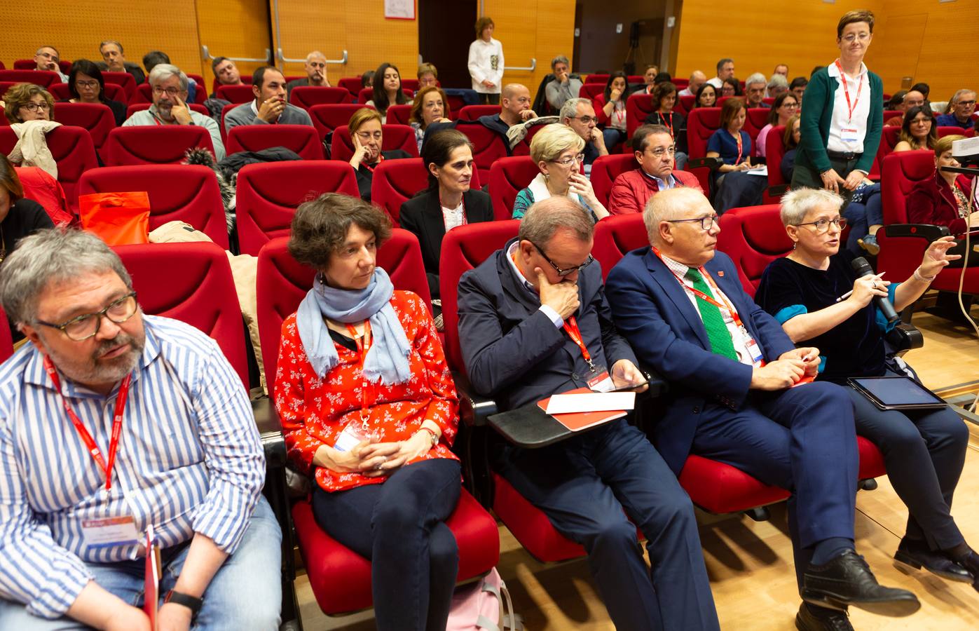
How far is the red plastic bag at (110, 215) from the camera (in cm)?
235.9
